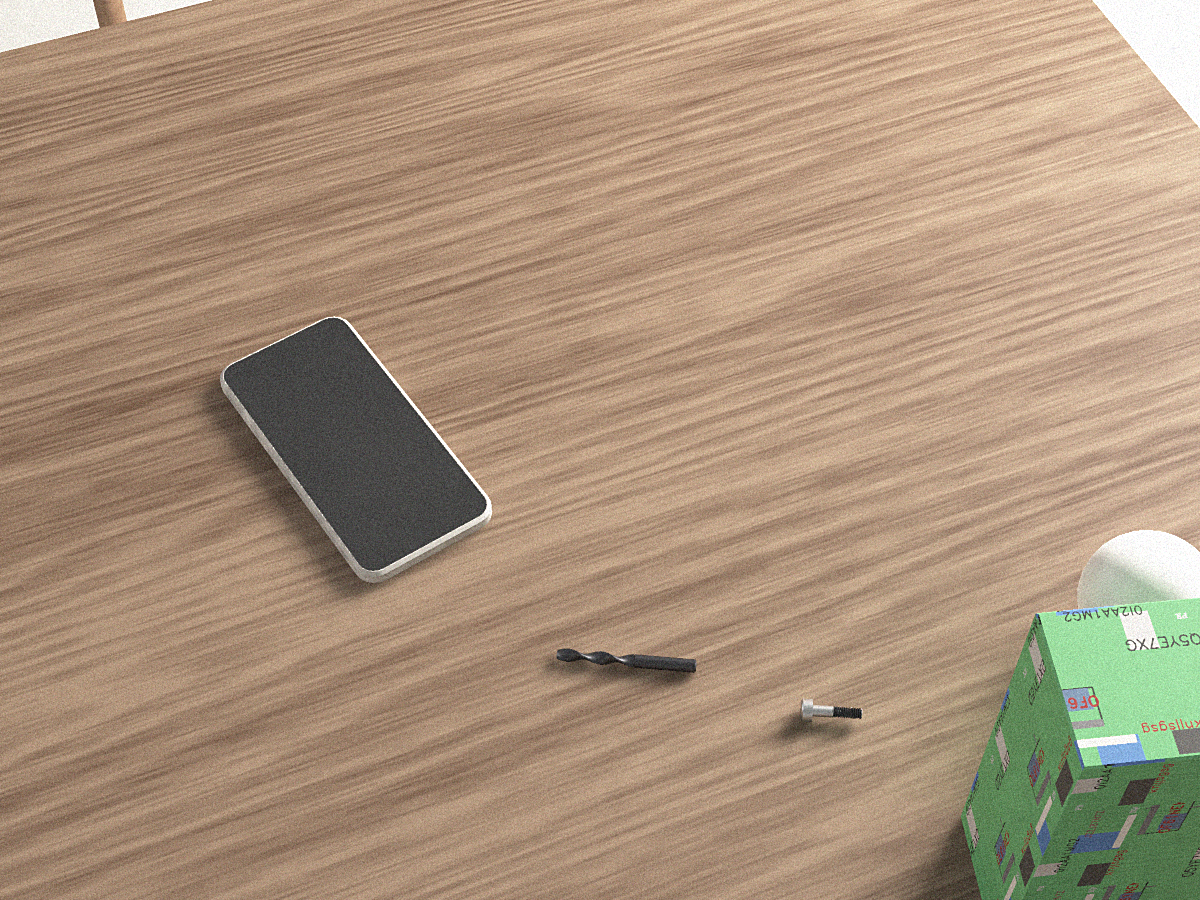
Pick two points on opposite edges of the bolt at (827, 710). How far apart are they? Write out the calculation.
Real size ~ 2.6 cm
Opposite edges: (800, 710), (861, 710)
Size in the image = 861 - 800 = 61 px
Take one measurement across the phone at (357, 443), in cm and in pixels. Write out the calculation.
Real size ~ 6.9 cm
Opposite edges: (295, 489), (413, 403)
Size in the image = sqrt((413 - 295)**2 + (489 - 403)**2) = 146 px
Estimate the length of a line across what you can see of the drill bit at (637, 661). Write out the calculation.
Real size ~ 5.9 cm
Opposite edges: (557, 654), (695, 666)
Size in the image = sqrt((695 - 557)**2 + (666 - 654)**2) = 139 px
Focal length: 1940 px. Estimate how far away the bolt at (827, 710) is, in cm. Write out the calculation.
Depth = focal length * real size / size in the image = 1940 * 2.6 / 61 = 82.7 cm
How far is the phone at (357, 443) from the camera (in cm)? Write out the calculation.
Depth = focal length * real size / size in the image = 1940 * 6.9 / 146 = 91.7 cm
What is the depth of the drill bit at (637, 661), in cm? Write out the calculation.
Depth = focal length * real size / size in the image = 1940 * 5.9 / 139 = 82.3 cm
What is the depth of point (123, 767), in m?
0.797
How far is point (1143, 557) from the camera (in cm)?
79.9
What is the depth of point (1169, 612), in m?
0.664
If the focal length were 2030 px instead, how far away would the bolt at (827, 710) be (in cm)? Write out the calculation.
Depth = focal length * real size / size in the image = 2030 * 2.6 / 61 = 86.5 cm
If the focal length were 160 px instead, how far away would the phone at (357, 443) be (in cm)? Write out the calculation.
Depth = focal length * real size / size in the image = 160 * 6.9 / 146 = 7.6 cm
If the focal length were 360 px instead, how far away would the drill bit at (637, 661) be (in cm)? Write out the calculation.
Depth = focal length * real size / size in the image = 360 * 5.9 / 139 = 15.3 cm
